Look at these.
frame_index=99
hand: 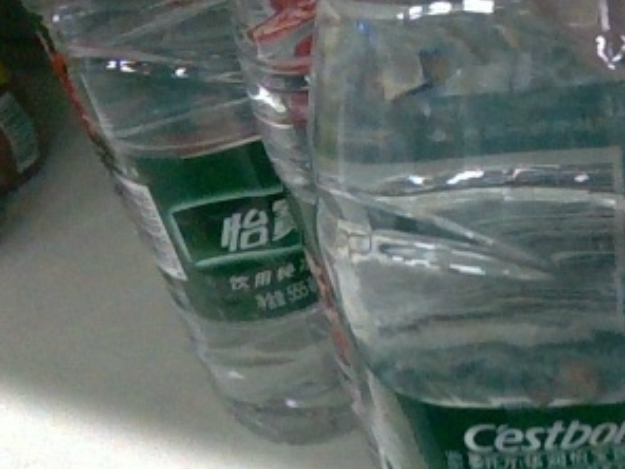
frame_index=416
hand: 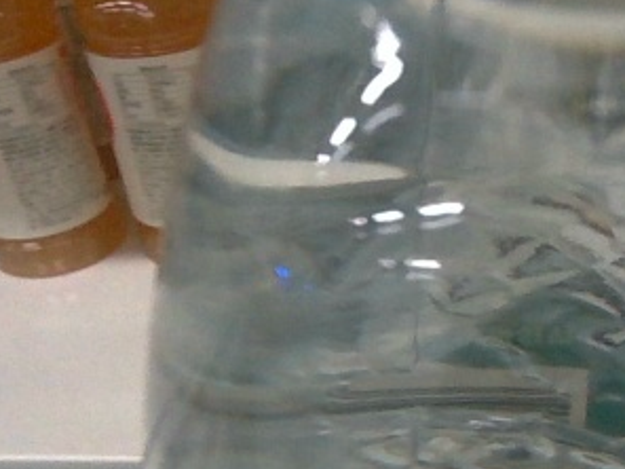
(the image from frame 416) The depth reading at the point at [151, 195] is 16.7 inches.
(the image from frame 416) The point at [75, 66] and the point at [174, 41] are 2.9 inches apart.
